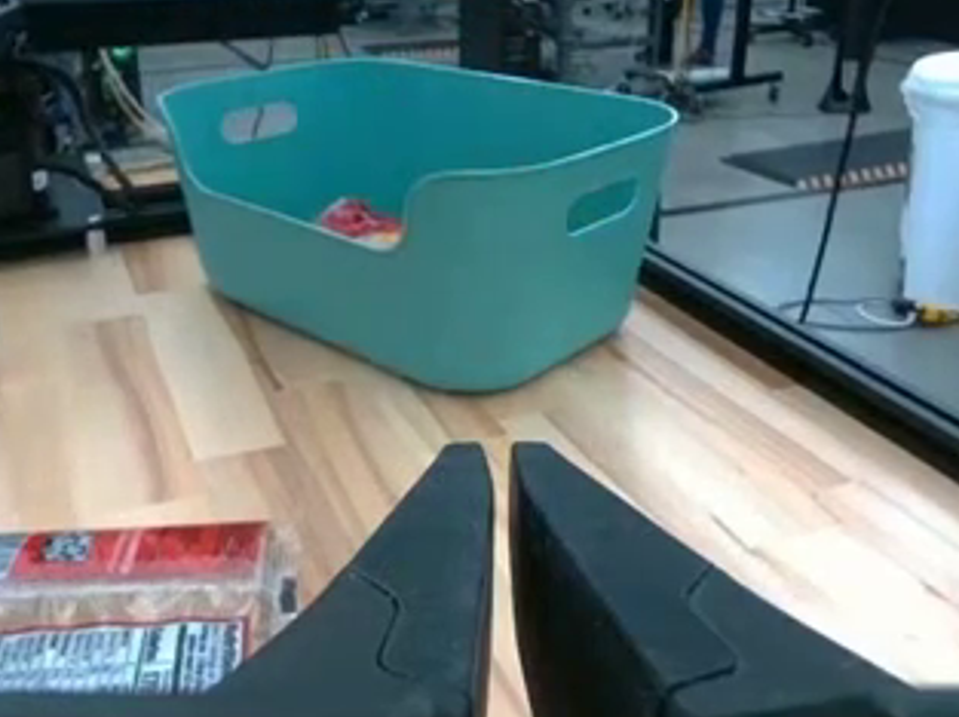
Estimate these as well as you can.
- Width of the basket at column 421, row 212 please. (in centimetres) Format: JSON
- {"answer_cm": 26.6}
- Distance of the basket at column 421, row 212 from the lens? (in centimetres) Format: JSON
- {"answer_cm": 45.3}
